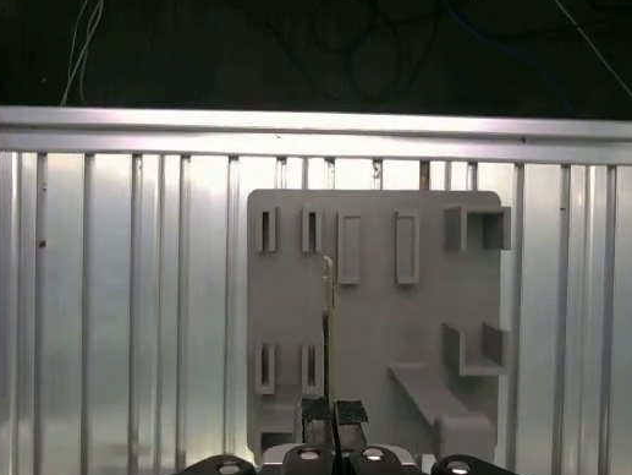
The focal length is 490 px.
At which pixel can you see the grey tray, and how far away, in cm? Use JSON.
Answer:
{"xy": [375, 326], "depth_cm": 39.8}

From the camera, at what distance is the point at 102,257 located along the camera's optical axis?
395mm

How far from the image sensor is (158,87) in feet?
3.928

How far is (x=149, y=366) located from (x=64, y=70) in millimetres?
1073

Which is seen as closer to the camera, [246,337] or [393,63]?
[246,337]

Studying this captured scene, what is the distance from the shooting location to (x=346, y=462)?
0.120m

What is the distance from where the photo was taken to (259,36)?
3.952 ft

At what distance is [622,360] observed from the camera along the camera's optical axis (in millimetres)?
417

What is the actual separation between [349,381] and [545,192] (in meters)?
0.228

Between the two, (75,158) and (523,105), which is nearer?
(75,158)

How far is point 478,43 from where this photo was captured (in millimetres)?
1232

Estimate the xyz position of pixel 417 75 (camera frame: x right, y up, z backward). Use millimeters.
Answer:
(255, 409, -1225)

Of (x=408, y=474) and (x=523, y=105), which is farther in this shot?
(x=523, y=105)

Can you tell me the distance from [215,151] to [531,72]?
43.68 inches

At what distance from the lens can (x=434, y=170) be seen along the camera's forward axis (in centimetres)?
40.7

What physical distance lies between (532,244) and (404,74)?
91.3 centimetres

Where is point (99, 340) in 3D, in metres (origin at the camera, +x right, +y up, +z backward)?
(-0.180, -0.086, -0.396)

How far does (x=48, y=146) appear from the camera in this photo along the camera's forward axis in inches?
15.42
